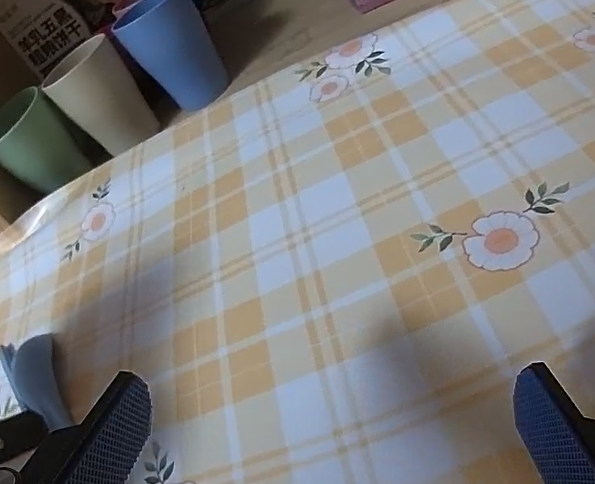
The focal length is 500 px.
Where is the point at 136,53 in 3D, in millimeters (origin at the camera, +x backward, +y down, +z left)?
(-379, -156, 135)

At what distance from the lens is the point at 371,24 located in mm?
391

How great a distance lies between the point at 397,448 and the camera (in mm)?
155

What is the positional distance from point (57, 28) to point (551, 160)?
1.633 ft

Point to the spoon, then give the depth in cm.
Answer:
(38, 365), 24.8 cm

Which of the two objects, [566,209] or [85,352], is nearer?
[566,209]

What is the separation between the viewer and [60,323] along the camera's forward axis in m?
0.289

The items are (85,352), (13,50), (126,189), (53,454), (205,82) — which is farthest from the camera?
(13,50)

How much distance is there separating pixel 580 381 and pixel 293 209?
159 mm

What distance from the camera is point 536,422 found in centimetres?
9.4

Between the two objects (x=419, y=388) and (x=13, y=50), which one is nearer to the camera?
(x=419, y=388)

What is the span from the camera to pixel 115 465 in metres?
0.091

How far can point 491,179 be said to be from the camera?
20.8cm

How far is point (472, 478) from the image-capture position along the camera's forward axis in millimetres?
138

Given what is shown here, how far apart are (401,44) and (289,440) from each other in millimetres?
249

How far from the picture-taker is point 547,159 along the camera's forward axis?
0.200 meters

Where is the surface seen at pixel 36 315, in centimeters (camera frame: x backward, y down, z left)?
(-30.7, 5.0, 18.0)

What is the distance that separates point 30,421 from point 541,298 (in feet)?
0.756
